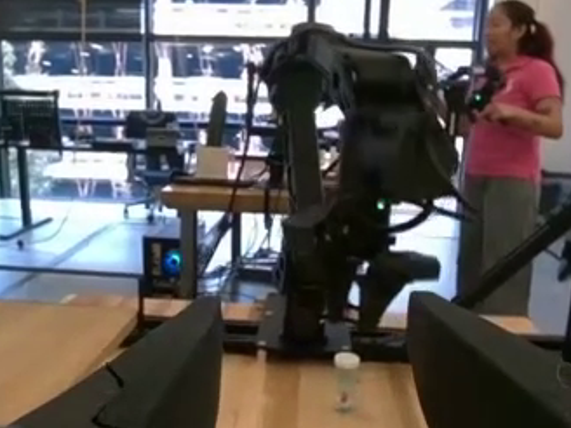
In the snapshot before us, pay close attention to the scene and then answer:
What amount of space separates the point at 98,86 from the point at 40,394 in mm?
3930

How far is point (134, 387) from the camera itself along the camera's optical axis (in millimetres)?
67

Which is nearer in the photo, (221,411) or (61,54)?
(221,411)

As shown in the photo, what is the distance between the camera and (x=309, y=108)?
28.89 inches

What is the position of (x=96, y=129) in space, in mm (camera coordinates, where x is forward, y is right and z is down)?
(4014, -1366, -608)

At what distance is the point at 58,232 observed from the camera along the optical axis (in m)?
3.873

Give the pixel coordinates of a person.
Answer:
(503, 129)

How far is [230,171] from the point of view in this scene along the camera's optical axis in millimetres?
2249

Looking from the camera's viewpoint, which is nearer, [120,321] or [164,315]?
[120,321]

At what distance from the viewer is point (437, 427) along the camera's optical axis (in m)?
0.092

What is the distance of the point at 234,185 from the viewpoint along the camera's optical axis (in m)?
2.072

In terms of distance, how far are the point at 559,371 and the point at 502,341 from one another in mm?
10

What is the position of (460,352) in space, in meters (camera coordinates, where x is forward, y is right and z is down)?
(0.084, 0.026, 0.020)

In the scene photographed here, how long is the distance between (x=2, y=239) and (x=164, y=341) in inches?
159.73

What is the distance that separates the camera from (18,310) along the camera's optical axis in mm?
491

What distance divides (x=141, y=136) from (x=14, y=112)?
0.875 metres

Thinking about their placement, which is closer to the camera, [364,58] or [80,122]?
[364,58]

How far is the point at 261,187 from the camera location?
80.86 inches
